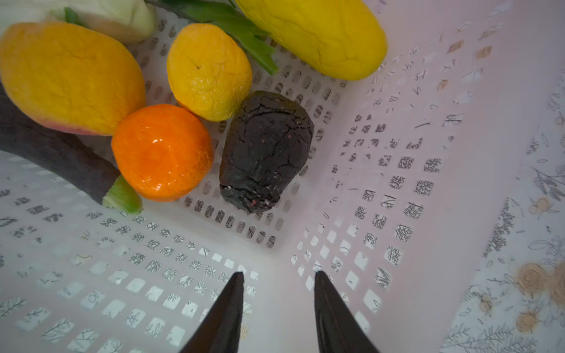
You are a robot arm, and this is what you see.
### To bring the orange fruit at x=161, y=142 over to the yellow round fruit at x=71, y=75, does the robot need to move it down or up in the image?
Up

### Answer down or up: on screen, which way is the yellow toy fruit at x=332, y=33 from the orange fruit at x=161, y=142?
Up

### Would a person carrying the yellow toy fruit at x=332, y=33 over to the orange fruit at x=161, y=142 have to move it toward the right or the left side of the photo?
Left

### Using the yellow toy fruit at x=332, y=33 as the anchor, say whether the yellow round fruit at x=71, y=75 is right or left of it in the image.
Left

